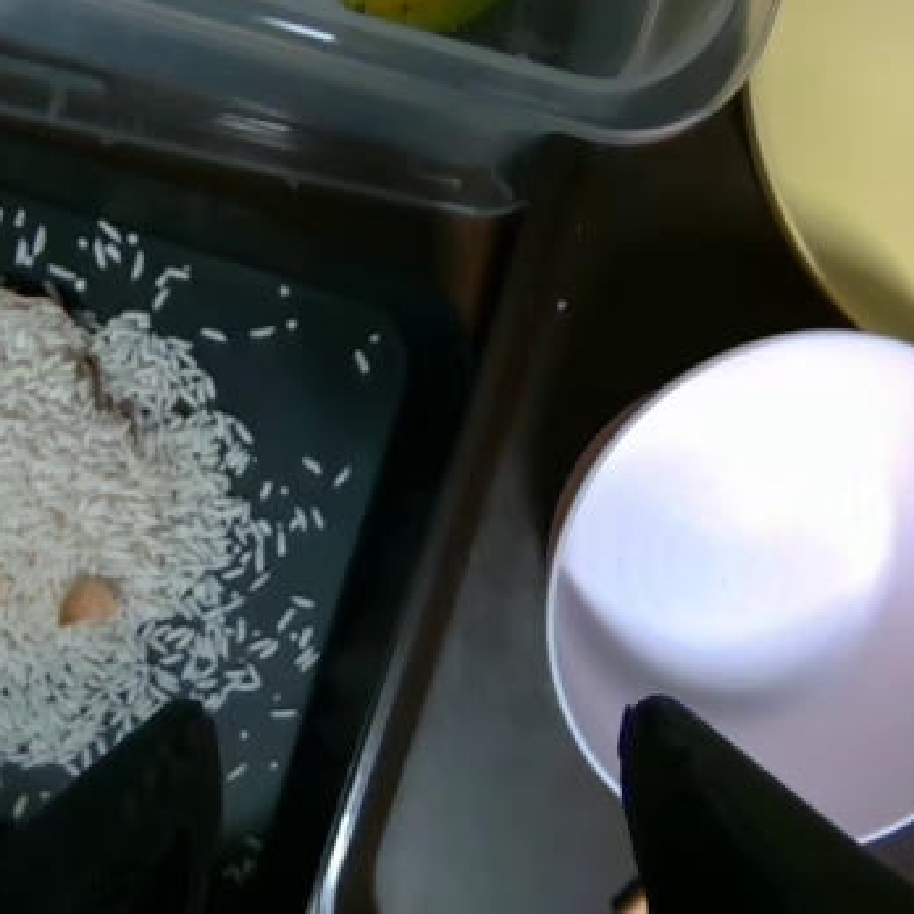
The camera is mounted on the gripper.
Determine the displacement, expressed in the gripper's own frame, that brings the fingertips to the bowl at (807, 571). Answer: Right 109 mm, then down 62 mm, then forward 124 mm.
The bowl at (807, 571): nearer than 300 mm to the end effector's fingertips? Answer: Yes.
